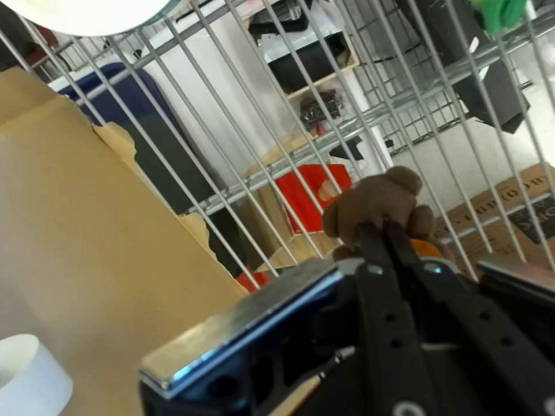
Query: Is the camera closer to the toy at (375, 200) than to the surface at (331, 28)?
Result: Yes
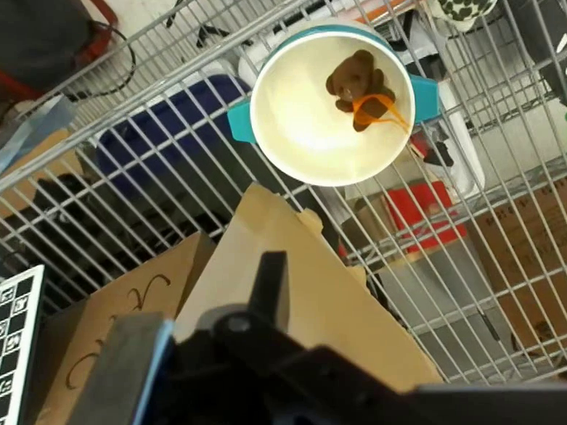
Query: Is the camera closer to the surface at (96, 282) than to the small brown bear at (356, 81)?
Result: No
